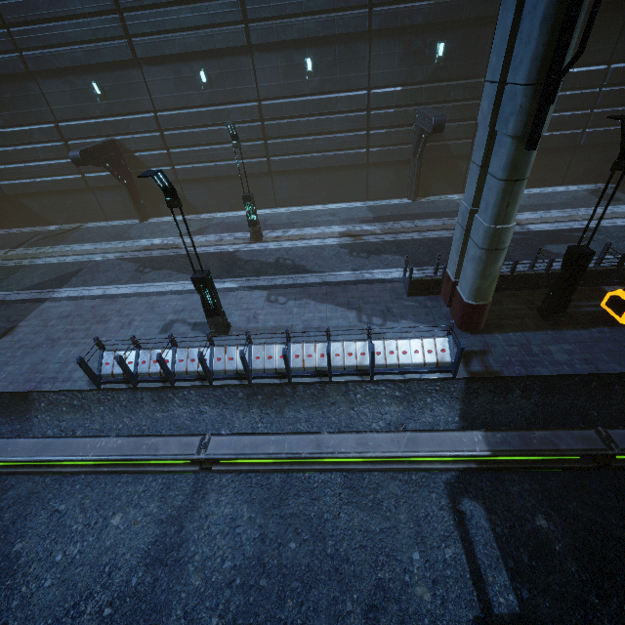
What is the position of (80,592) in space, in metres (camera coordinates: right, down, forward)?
(-4.97, 5.99, 6.70)

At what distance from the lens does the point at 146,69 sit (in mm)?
16594

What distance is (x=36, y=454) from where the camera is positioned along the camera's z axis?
854 cm

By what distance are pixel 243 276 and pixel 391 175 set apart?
11.8 meters

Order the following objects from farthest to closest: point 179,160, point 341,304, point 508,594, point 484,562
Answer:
point 179,160
point 341,304
point 484,562
point 508,594

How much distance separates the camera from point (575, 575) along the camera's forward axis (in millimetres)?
6203

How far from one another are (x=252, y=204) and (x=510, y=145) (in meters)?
12.1

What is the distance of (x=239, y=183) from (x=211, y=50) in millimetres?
6548

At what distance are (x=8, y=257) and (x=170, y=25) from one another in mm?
15689

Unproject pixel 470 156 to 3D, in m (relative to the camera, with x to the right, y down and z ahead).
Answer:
(9.42, -9.31, 18.67)

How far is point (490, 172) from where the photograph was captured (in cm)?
778

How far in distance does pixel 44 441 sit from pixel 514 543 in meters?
12.2

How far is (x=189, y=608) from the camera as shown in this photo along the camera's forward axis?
6.33 m

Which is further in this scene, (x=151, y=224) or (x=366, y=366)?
(x=151, y=224)

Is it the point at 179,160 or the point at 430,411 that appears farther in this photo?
the point at 179,160

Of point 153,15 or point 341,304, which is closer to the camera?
point 341,304

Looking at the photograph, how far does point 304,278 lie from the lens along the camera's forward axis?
1369 cm

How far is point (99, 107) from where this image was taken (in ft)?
58.2

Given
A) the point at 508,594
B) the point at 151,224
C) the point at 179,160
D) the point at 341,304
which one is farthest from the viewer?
the point at 151,224

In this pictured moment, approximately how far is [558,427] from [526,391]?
116 cm

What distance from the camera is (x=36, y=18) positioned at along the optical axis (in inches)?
602

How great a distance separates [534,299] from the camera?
1123cm

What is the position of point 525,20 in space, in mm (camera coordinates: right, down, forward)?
(4140, -5674, 6062)
